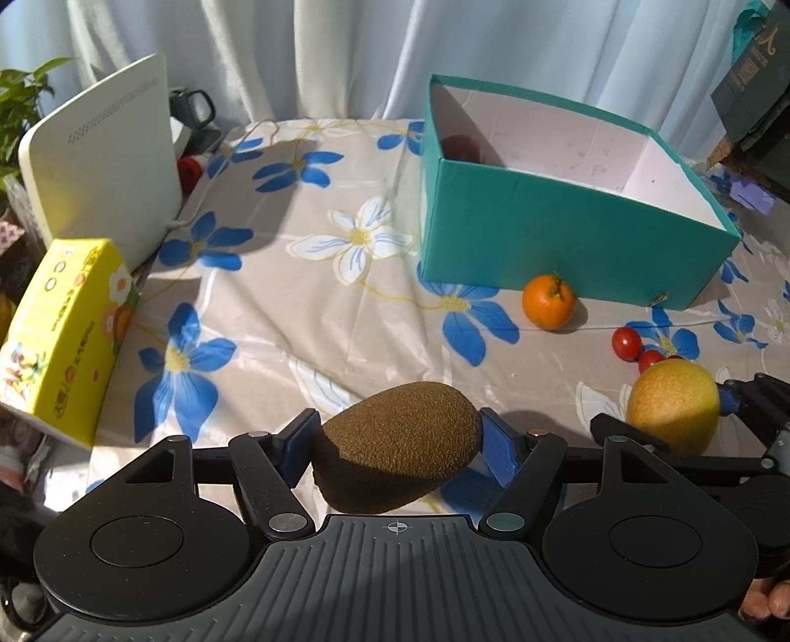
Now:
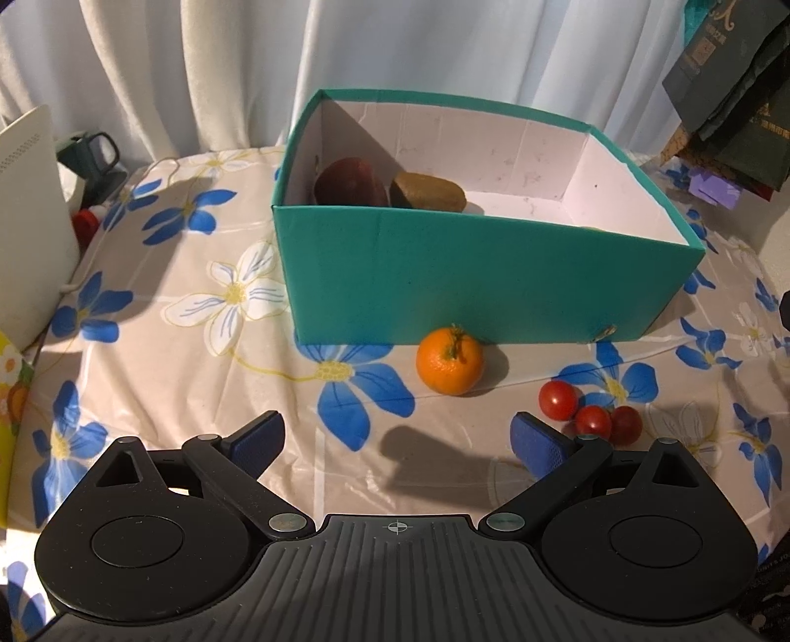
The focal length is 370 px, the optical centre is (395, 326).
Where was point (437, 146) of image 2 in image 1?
[525, 134]
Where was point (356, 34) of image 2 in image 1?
[453, 28]
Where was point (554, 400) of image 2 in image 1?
[624, 342]
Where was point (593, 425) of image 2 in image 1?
[652, 364]
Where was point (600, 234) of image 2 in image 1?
[664, 213]
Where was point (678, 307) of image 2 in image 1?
[716, 291]
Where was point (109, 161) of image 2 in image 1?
[202, 119]
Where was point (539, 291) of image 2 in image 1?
[617, 253]
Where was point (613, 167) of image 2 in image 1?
[668, 166]
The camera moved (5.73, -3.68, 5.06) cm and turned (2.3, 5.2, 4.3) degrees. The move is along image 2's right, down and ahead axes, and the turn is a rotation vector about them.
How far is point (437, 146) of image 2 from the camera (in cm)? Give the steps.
In image 1: (525, 134)
Lens distortion: too large to triangulate
Depth by eye ≈ 33.5 cm
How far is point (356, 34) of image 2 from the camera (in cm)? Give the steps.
In image 1: (453, 28)
Lens distortion: too large to triangulate
Depth by eye ≈ 32.2 cm
